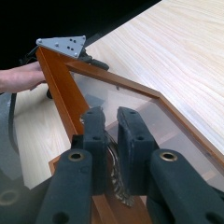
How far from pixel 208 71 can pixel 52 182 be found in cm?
38.6

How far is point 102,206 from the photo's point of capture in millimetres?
94

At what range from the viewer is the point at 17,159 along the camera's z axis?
1348 millimetres

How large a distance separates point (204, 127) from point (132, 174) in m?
0.273

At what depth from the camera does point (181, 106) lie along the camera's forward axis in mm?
358

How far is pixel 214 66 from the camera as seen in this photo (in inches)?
15.07

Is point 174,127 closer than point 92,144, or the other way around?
point 92,144

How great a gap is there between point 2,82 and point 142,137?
14.68 inches

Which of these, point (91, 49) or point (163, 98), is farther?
point (91, 49)

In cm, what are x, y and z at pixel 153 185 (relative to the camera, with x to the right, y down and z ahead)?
(1.5, 2.7, 7.8)

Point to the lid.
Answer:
[114,93]

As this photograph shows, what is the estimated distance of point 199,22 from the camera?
1.524ft

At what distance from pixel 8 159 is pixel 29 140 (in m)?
1.124

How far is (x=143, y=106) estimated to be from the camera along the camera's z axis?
303 mm

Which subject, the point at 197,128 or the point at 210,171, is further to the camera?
the point at 197,128

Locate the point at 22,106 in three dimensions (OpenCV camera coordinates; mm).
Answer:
(-228, -16, 499)

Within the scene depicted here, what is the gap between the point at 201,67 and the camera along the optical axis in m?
0.391

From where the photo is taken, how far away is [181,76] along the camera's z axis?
15.53 inches
